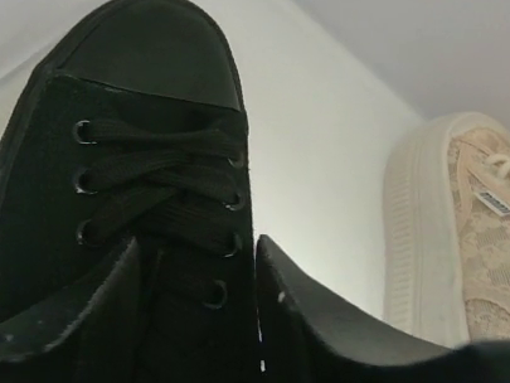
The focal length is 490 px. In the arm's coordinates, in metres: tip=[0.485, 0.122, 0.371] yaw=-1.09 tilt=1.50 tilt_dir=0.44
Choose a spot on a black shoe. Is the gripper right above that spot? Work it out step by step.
Black shoe: at (130, 96)
Going straight down, the gripper lands at: (192, 247)
Offset right in the image ≈ -0.030 m
Offset up in the image ≈ 0.036 m
Image right, in the arm's axes = (cos(yaw), sin(yaw)) = (cos(-1.09), sin(-1.09)) = (0.462, -0.887)
Image up, in the arm's axes = (-sin(yaw), cos(yaw)) = (0.887, 0.462)
Move = offset right × image right + offset up × image up = -0.030 × (0.462, -0.887) + 0.036 × (0.887, 0.462) = (0.018, 0.043) m
New position = tip + move = (0.485, 0.122) + (0.018, 0.043) = (0.503, 0.165) m
Length of the move = √(0.018² + 0.043²) = 0.047 m
Lined up (within 0.02 m)? 0.047 ≥ 0.02, so no
